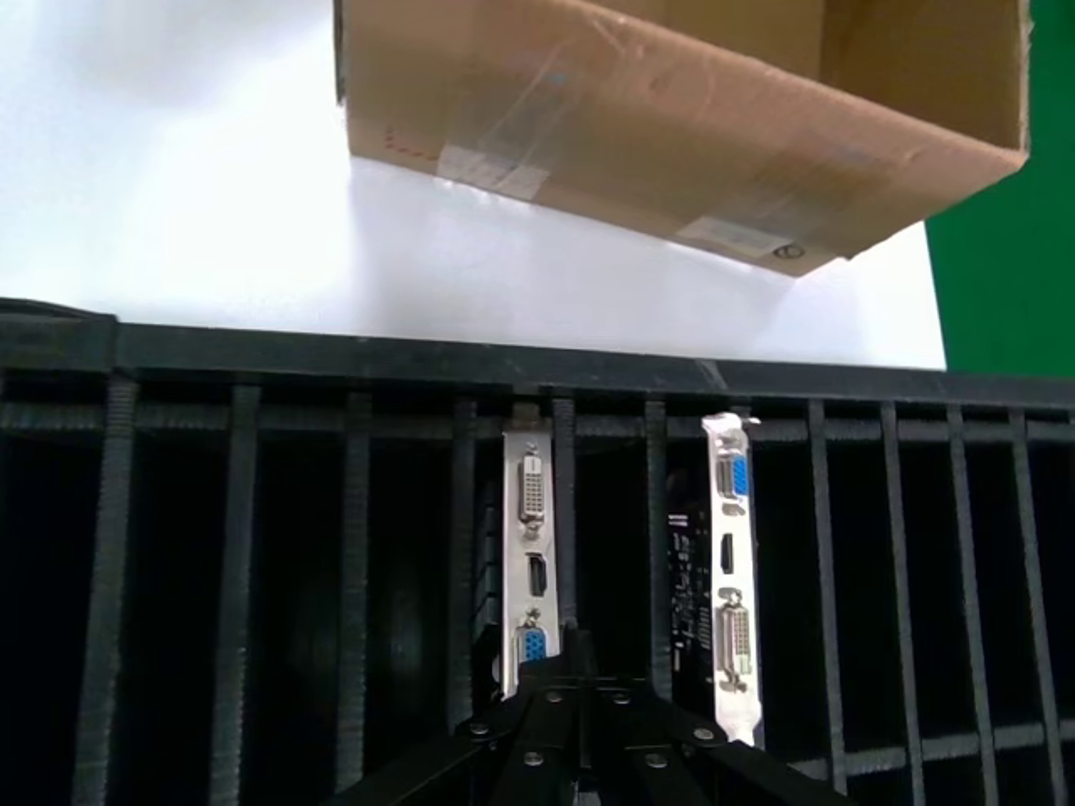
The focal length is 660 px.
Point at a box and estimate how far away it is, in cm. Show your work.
Position in the image: (778, 135)
Opposite edges: (350, 137), (1025, 137)
Apparent span = 1025 - 350 = 675 px
Real span ≈ 33.3 cm
Distance from the camera = focal length * real span / apparent span = 660 * 33.3 / 675 = 32.6 cm
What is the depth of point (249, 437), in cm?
23.0
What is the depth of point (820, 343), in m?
0.452
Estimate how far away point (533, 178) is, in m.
0.380
